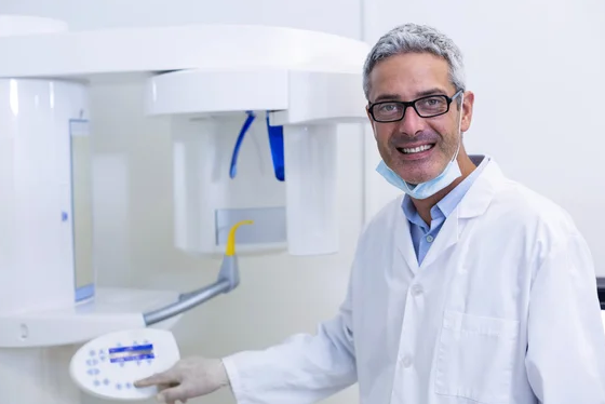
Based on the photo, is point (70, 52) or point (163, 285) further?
point (163, 285)

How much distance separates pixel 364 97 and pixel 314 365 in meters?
0.49

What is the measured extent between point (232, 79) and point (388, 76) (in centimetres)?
27

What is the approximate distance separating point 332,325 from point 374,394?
7.8 inches

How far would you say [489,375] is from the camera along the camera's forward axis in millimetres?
1081

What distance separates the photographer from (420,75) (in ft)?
3.67

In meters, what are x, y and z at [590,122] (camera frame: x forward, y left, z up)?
(1.81, -0.68, 0.19)

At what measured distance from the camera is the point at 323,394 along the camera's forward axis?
141 cm

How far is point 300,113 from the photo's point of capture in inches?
49.5

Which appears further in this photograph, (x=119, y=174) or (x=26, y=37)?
(x=119, y=174)

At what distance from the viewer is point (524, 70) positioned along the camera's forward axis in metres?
1.81

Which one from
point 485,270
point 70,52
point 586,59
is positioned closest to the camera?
point 485,270

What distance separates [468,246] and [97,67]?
69 cm

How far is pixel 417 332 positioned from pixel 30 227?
70cm

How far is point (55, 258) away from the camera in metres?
1.39

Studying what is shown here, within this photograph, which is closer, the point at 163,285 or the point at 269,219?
the point at 269,219

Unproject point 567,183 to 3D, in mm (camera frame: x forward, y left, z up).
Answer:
(1825, -631, 45)

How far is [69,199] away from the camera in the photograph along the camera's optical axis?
1405 mm

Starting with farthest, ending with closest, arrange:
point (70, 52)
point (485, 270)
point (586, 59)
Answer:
point (586, 59) > point (70, 52) > point (485, 270)

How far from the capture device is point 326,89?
126 cm

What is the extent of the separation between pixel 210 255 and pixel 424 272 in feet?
1.54

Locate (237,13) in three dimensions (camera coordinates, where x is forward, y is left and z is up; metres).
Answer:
(1.86, 0.16, 0.46)

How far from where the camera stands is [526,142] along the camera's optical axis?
71.8 inches
